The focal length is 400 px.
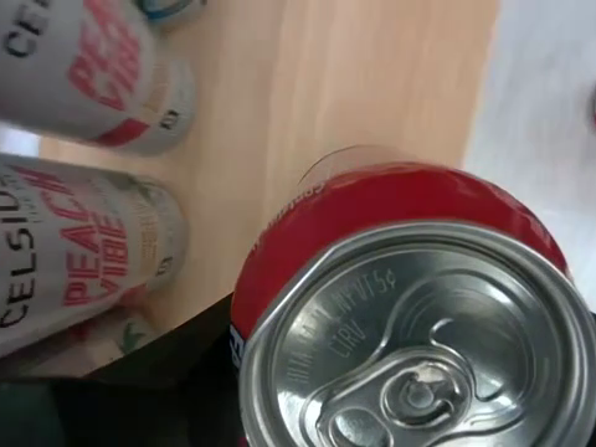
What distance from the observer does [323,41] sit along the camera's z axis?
0.598 ft

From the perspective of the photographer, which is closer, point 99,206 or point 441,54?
point 99,206

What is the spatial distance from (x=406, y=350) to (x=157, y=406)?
38 millimetres

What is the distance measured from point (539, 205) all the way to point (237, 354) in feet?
1.054

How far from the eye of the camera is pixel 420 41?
0.583 ft

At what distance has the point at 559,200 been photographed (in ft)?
1.021

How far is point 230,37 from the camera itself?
0.186 meters

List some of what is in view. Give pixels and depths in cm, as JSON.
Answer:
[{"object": "red can", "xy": [417, 329], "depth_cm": 6.6}]

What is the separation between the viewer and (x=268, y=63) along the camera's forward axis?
18.5 centimetres

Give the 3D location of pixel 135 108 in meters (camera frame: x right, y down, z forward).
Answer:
(-0.054, -0.039, 0.142)

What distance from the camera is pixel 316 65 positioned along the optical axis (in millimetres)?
183

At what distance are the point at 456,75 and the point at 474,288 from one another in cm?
14.4

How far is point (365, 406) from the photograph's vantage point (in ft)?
0.221

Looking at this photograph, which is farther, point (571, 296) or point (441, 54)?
point (441, 54)

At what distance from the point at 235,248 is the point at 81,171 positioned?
7.5cm

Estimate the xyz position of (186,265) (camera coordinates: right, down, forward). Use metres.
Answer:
(-0.051, 0.019, 0.194)

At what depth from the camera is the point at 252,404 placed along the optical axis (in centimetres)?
6.9

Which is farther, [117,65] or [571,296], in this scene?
[117,65]
